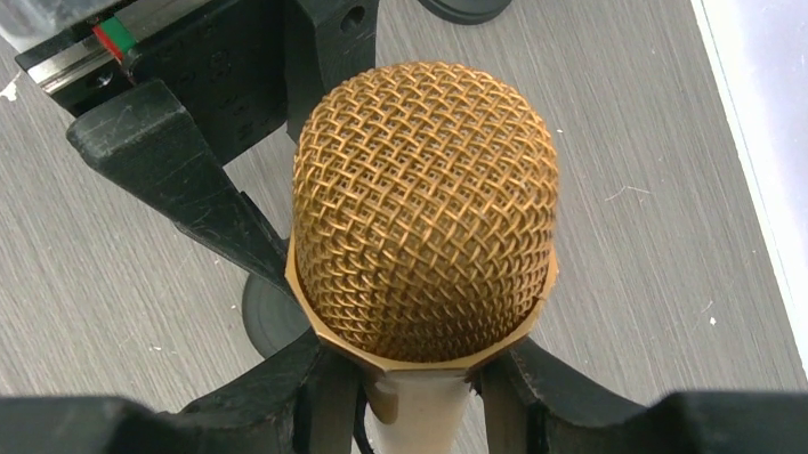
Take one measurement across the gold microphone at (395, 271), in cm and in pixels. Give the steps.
Physical size ≈ 4.8 cm
Edge pixels: (288, 270), (556, 274)
Apparent size = sqrt((556 - 288)^2 + (274 - 270)^2) = 268 px
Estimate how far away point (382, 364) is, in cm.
8.5
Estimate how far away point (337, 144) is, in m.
0.078
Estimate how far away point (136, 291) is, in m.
0.337
